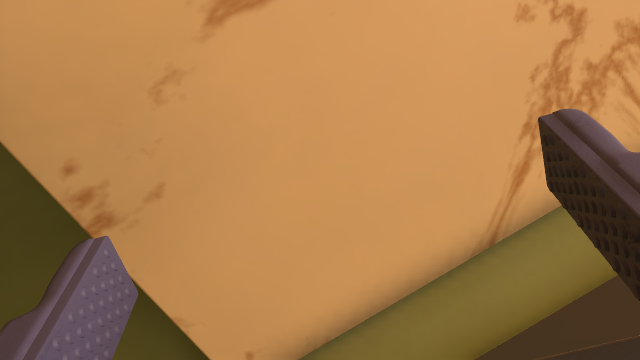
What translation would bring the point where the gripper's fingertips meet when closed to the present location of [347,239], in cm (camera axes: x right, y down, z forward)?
(1.7, 3.3, 25.2)

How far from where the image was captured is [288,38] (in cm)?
31.6

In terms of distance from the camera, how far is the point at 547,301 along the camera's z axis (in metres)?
0.41

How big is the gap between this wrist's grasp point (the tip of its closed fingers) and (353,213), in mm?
243

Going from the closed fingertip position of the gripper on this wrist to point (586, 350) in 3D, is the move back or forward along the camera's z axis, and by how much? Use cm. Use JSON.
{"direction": "back", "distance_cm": 9.1}

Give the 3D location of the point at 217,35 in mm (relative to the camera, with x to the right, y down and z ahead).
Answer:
(-52, -73, 303)

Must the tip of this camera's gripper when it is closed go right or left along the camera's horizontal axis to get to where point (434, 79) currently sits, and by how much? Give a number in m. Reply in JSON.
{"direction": "right", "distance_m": 0.068}

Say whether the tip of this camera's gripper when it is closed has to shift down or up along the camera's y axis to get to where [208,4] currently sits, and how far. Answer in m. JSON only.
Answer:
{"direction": "up", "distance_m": 0.094}

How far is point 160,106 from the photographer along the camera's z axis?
0.31 metres

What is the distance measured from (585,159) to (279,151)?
24.5cm

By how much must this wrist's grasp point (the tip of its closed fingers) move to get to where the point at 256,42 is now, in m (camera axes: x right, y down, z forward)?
(-0.034, -0.080, 0.159)

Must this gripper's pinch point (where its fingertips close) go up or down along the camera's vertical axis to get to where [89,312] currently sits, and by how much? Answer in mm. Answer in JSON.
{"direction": "down", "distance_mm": 22}

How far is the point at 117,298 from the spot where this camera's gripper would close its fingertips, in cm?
5.7

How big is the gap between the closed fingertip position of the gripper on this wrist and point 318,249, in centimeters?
25.2

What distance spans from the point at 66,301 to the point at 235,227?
240 millimetres

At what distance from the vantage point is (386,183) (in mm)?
390

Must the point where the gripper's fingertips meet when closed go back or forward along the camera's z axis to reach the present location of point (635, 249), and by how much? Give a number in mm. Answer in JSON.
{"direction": "back", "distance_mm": 49}

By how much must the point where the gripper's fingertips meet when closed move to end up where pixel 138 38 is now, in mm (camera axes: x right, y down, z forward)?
(-90, -77, 139)

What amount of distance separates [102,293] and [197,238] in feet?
0.73

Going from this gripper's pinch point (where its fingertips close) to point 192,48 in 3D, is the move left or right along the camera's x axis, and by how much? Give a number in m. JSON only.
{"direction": "left", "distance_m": 0.066}
